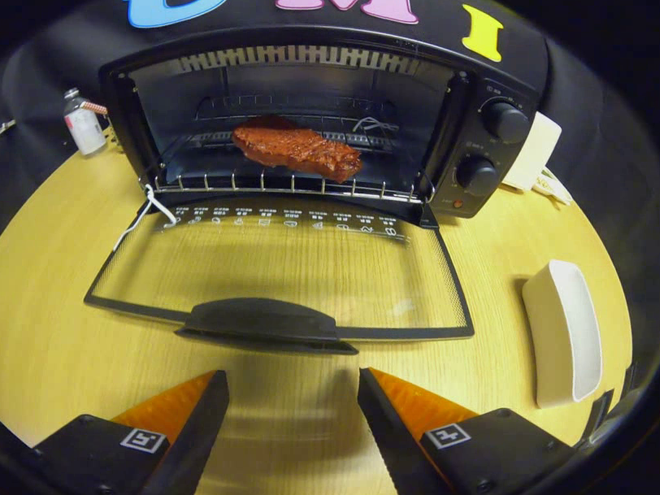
Compare the point at (405, 396) with the point at (157, 284): which one is closer to the camera? Answer in a sentence.
That's the point at (405, 396).

Does the point at (385, 227) appear deeper in the image than the point at (452, 168)?
Yes

Give me the depth of the point at (342, 284). Tell me briefly.
198 mm from the camera.

So how far away from us is the point at (353, 162) in this picture? Tell me briefly.
185 mm, roughly.

What distance is the point at (233, 280) from the camera at? Answer in a sentence.
I'd estimate 192 mm.

How far off is the point at (353, 162) from the point at (233, 280)? Tell me briefly.
Approximately 136 mm.

how far is the point at (385, 227) from the point at (452, 168) in real life
Tell me briefly.
Approximately 88 mm.

